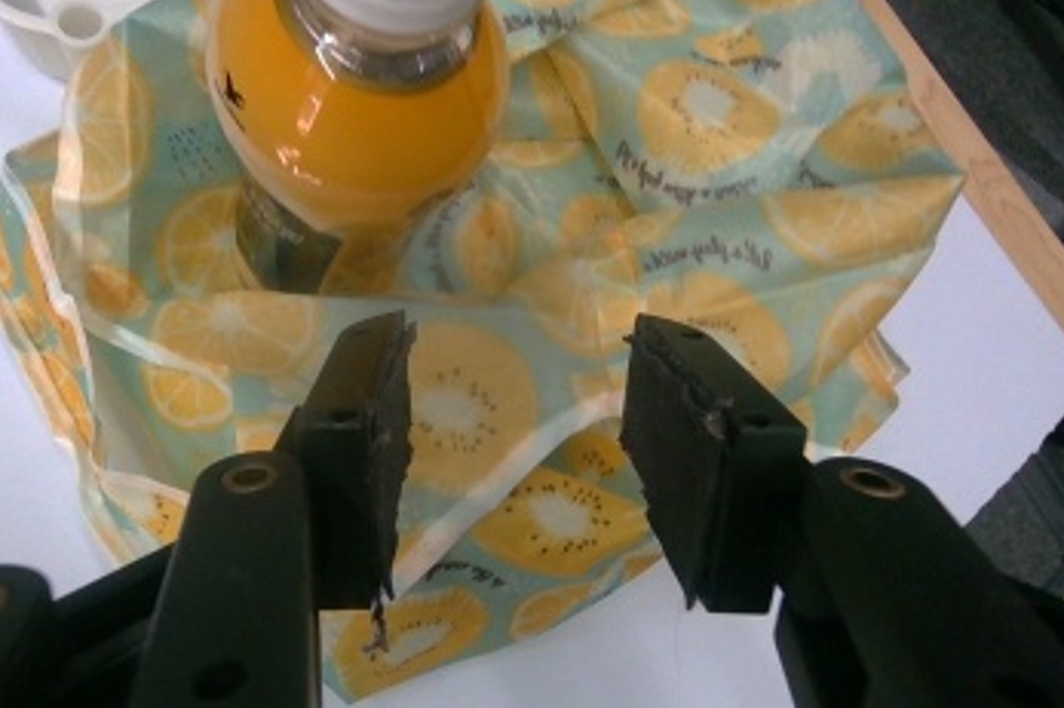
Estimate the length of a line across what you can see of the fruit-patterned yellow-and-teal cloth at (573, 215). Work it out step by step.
Real size ~ 29.6 cm
Edges: (66, 441), (901, 71)
Size in the image = sqrt((901 - 66)**2 + (441 - 71)**2) = 913 px
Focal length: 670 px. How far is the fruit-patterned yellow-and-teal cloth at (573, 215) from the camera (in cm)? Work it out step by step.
Depth = focal length * real size / size in the image = 670 * 29.6 / 913 = 21.7 cm
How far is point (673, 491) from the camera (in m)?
0.086
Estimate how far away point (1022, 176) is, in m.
1.240
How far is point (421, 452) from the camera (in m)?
0.171
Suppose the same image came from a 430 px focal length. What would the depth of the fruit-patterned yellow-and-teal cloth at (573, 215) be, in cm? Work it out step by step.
Depth = focal length * real size / size in the image = 430 * 29.6 / 913 = 13.9 cm
